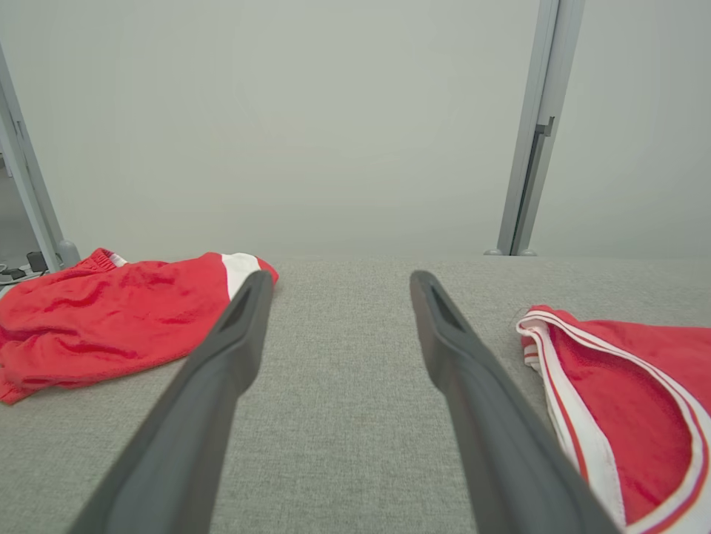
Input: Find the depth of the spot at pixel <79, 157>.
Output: 72.7 cm
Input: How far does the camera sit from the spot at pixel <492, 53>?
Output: 59.7 cm
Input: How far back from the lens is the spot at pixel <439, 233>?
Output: 76.0 cm
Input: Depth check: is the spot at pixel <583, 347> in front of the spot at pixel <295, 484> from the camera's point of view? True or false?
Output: False
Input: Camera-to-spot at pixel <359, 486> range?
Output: 20.2 cm
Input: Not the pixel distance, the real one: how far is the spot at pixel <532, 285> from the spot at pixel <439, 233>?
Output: 38.6 cm
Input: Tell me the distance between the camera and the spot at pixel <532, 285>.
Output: 38.4 cm
